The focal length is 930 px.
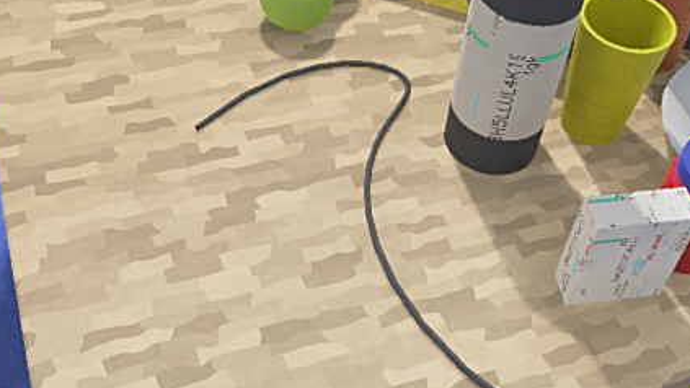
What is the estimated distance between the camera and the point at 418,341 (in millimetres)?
615

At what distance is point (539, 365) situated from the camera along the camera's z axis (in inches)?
23.95

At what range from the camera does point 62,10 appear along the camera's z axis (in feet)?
2.63

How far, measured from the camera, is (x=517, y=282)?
0.65 metres

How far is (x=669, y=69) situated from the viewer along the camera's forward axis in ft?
2.61

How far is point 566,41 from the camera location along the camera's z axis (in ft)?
2.04

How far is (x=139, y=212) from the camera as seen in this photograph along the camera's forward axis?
2.198 ft

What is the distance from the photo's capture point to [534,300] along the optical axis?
2.103 ft
